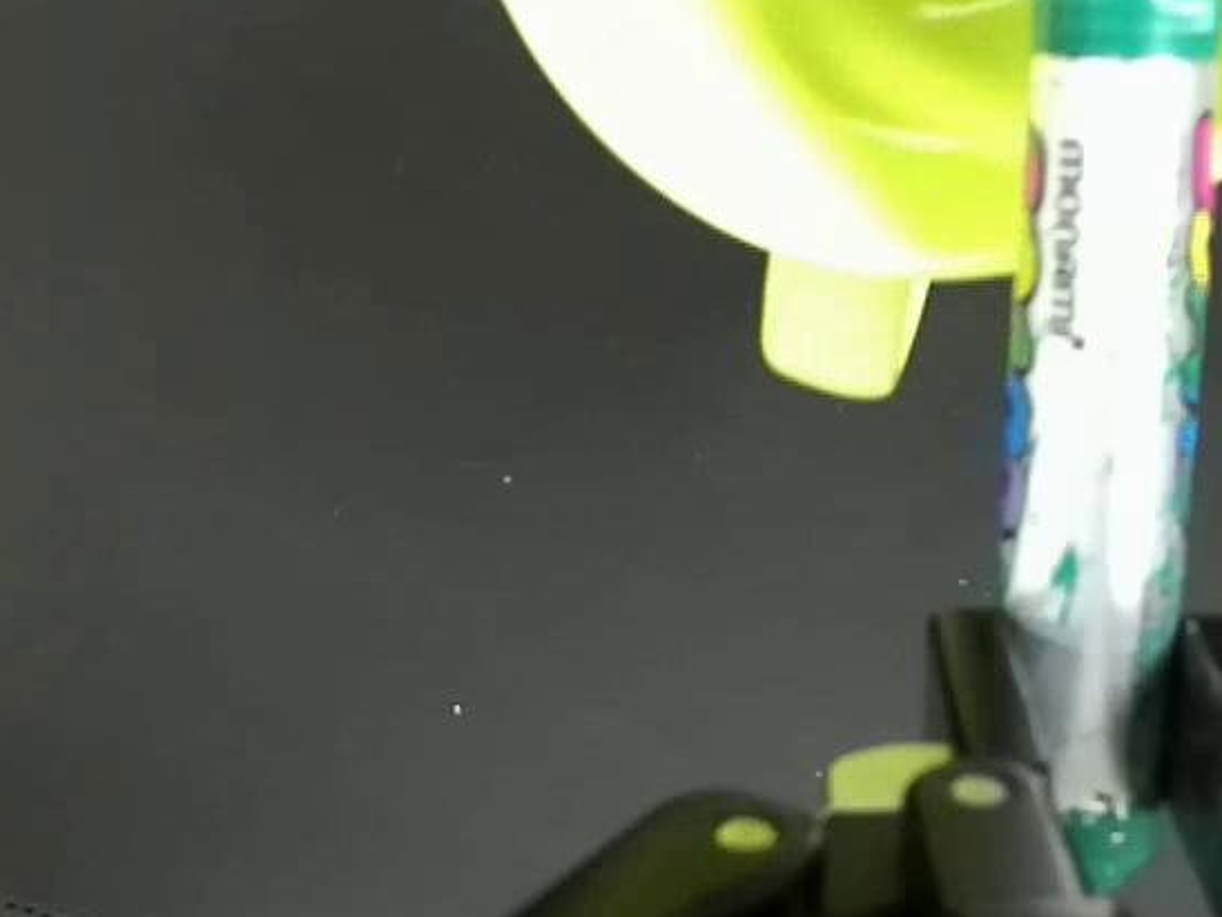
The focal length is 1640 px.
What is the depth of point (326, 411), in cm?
32.5
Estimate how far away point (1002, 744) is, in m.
0.139
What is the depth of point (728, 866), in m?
0.116
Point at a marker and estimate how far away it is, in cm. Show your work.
Location: (1091, 576)
Edges: (1016, 297), (1205, 310)
Apparent span = sqrt((1205 - 1016)^2 + (310 - 297)^2) = 189 px
Actual span: about 1.8 cm
Distance = focal length * actual span / apparent span = 1640 * 1.8 / 189 = 15.6 cm
